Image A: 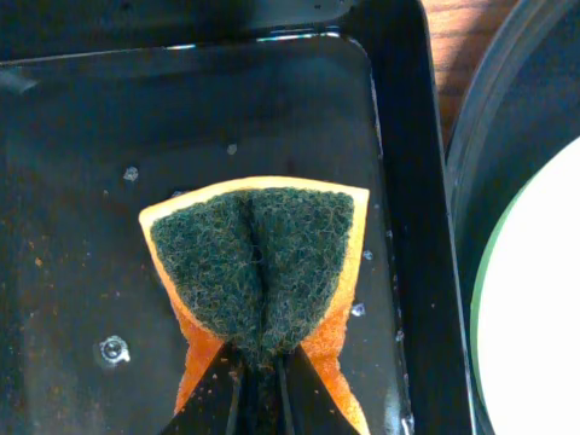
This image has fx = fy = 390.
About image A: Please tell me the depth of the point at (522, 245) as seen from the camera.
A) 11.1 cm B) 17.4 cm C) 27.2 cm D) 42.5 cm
B
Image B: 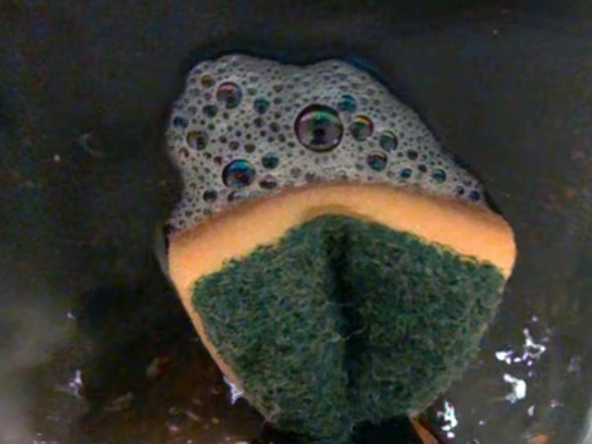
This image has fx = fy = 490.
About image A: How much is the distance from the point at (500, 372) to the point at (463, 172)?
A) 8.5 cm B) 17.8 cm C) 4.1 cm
A
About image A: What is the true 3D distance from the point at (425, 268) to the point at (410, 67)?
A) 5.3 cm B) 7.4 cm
B
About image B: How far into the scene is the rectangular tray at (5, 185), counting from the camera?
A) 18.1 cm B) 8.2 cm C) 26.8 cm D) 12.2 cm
B
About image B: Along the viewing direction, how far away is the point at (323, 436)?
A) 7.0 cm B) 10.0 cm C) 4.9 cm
A
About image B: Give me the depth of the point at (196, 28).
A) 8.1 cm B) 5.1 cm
A
